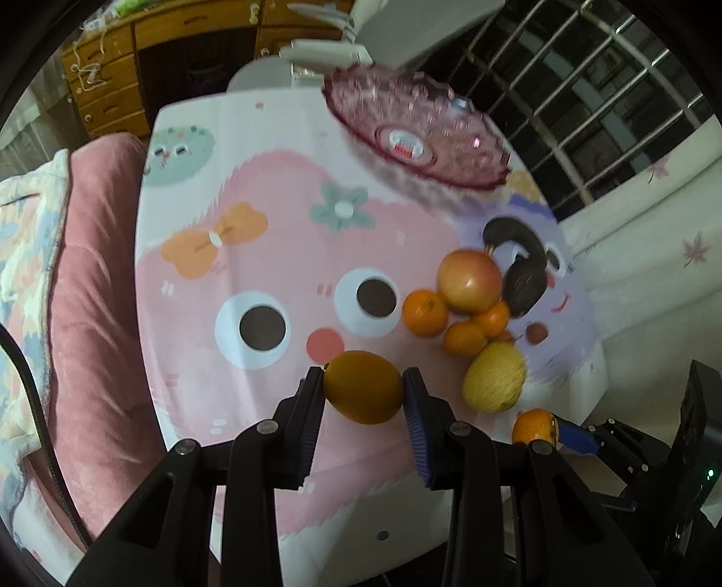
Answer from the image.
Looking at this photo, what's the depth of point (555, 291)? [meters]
Close to 0.364 m.

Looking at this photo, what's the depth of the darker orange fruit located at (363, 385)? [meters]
Close to 0.106 m.

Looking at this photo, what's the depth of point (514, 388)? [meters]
Close to 0.215 m.

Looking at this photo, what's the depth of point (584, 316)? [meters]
Close to 0.380 m.

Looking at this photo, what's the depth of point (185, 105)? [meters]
Close to 0.268 m.

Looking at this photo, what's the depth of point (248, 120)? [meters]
Close to 0.288 m.

